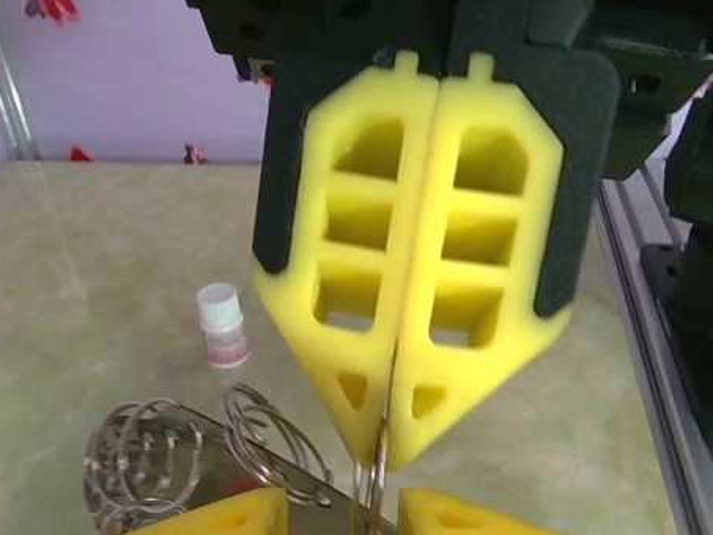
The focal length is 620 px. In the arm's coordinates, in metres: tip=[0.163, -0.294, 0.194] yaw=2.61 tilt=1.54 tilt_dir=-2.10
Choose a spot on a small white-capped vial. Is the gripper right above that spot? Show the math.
Small white-capped vial: pixel (221, 324)
Going straight down, the gripper lands: below the picture
Error right in the picture ≈ -0.090 m
Error up in the picture ≈ 0.257 m
Picture right, in the arm's axes = (cos(yaw), sin(yaw)) = (cos(2.61), sin(2.61)) = (-0.862, 0.507)
Picture up, in the arm's axes = (-sin(yaw), cos(yaw)) = (-0.507, -0.862)
Move = error right × picture right + error up × picture up = -0.090 × (-0.862, 0.507) + 0.257 × (-0.507, -0.862) = (-0.053, -0.267) m
Target = tip + move = (0.163, -0.294) + (-0.053, -0.267) = (0.110, -0.561) m
Length of the move = √((-0.053)² + (-0.267)²) = 0.272 m
Lined up (within 0.02 m)? 0.272 ≥ 0.02, so no
